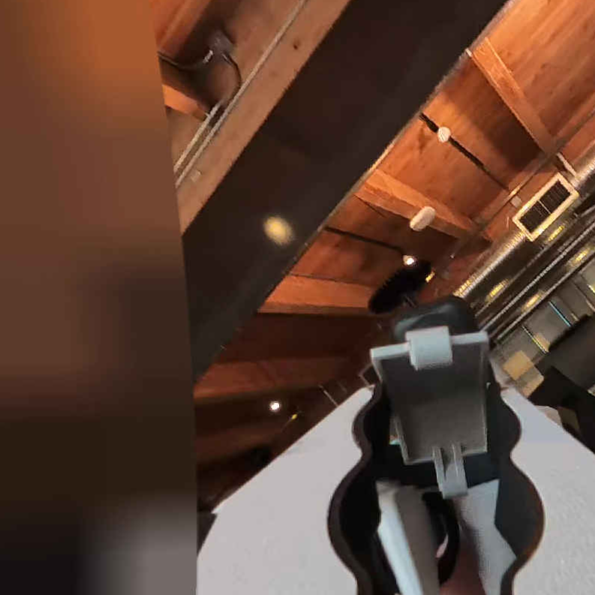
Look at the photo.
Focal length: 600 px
> Can you measure the point at (x=407, y=103) to the grey brick assembly located at (x=428, y=398)? (Unit: meters)
3.25 metres
> Identify whichever of the point at (x=488, y=551) and the grey brick assembly located at (x=428, y=398) lies farther from the camera.
the point at (x=488, y=551)
> Can you tell how far the point at (x=309, y=45) is from the camera? (Unit: meters)
3.39 metres
> Of the point at (x=464, y=86) and the point at (x=278, y=198), which has the smaller depth?
the point at (x=278, y=198)
> What is the range offset of the point at (x=237, y=314) behind the point at (x=407, y=103)? (Unit: meters)
0.59 metres
> The point at (x=237, y=314) and the point at (x=278, y=198): distance? (Unit: meters)
0.71 metres
> Determine the distance from the point at (x=464, y=86) to the point at (x=488, y=551). (Unit: meters)
5.38 metres
